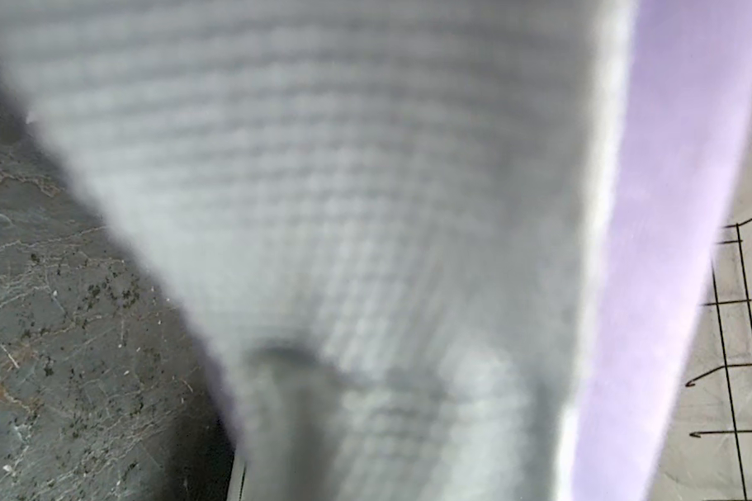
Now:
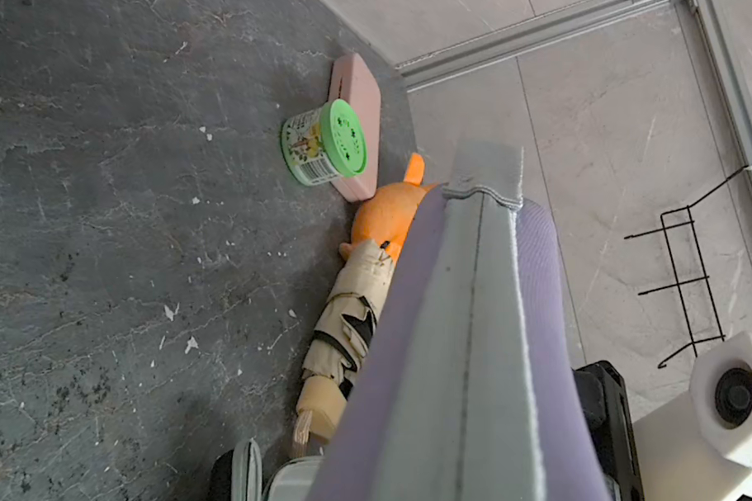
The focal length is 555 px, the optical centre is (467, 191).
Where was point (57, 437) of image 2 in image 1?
[83, 331]
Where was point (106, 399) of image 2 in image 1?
[134, 306]
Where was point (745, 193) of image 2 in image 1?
out of view
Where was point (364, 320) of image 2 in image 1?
hidden
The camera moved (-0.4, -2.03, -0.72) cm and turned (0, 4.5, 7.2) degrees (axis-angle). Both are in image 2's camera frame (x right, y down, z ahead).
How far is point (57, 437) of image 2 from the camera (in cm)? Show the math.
Same point in image 1: (83, 331)
Lens distortion: small, but non-square pixels can throw off triangulation
Estimated depth: about 25.6 cm
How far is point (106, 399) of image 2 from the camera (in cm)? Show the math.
Same point in image 1: (134, 306)
Lens distortion: small, but non-square pixels can throw off triangulation
Estimated depth: about 28.3 cm
